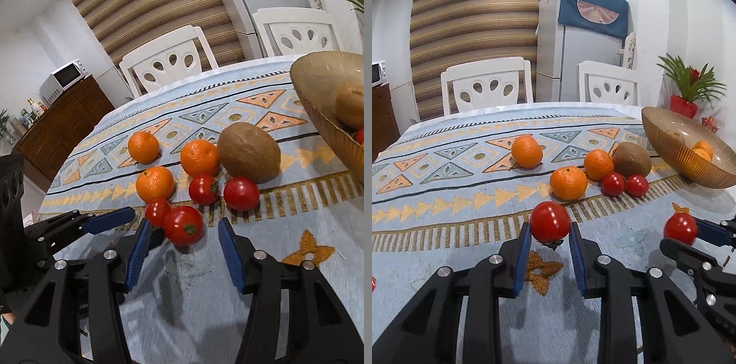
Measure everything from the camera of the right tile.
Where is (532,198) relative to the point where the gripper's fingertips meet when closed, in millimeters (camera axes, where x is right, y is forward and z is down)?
(-20, 66, -19)

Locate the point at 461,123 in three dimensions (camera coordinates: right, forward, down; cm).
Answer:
(-22.1, 35.8, -14.2)

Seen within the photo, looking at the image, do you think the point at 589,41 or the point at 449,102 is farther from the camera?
the point at 589,41

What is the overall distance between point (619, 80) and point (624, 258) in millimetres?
808

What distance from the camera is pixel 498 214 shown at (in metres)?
0.174

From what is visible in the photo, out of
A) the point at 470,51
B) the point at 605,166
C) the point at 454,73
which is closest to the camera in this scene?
the point at 605,166

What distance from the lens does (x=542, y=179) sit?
222 mm

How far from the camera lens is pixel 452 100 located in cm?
56.2

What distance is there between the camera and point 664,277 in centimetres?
5.7

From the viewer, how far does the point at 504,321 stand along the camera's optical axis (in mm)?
95

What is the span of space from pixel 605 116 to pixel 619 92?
423 millimetres

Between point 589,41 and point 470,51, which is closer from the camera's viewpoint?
point 589,41

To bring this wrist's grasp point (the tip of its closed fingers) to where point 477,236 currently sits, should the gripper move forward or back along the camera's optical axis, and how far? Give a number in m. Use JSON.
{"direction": "forward", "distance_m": 0.020}

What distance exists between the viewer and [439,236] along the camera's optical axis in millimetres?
142

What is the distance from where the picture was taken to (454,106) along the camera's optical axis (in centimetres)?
58.1

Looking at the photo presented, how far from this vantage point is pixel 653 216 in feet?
0.604

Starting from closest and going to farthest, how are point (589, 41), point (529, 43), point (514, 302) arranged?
point (514, 302) < point (589, 41) < point (529, 43)

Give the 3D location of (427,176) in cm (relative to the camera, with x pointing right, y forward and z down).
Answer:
(-18.8, 20.8, -0.9)

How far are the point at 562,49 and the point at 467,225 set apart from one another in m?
1.178

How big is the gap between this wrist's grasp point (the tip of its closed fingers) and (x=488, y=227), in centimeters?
6.8

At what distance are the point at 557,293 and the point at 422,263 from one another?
0.420 feet

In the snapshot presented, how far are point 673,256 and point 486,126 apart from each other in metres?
0.368

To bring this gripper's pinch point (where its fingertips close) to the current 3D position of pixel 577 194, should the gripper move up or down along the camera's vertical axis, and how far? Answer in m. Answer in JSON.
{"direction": "up", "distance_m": 0.023}

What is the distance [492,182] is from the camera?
0.211 meters

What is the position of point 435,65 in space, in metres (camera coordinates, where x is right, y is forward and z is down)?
(-1.111, 1.071, -1.116)

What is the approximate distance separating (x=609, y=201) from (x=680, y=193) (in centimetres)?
13.5

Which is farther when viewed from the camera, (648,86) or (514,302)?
(648,86)
